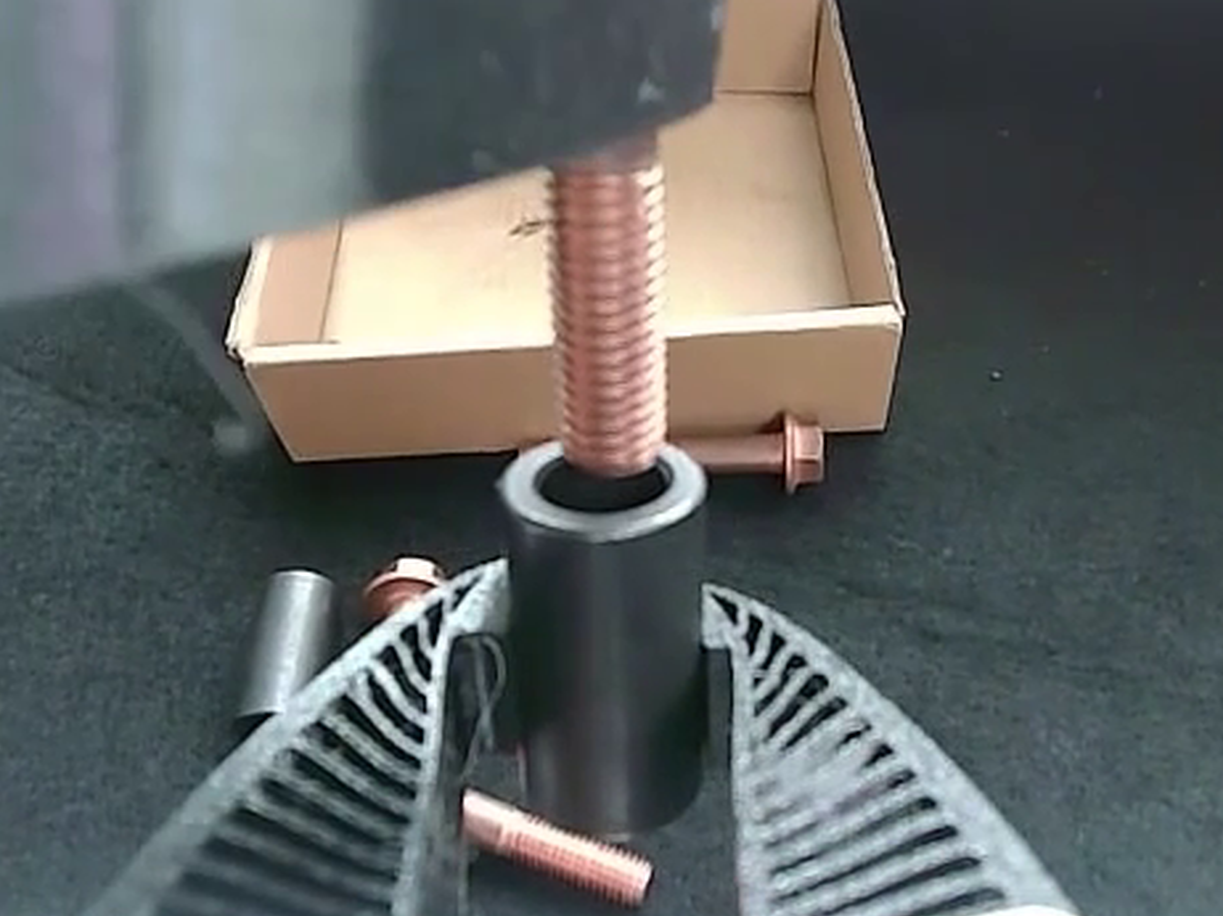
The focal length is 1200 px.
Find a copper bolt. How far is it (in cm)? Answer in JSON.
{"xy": [387, 586], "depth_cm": 26.9}
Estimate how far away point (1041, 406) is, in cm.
31.8
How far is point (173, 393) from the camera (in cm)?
32.6
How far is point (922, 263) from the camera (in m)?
0.35
